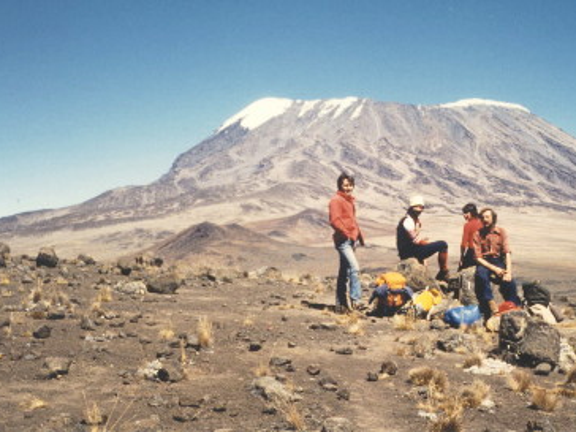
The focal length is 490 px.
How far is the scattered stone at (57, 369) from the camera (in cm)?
493.0
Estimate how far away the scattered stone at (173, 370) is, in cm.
488.7
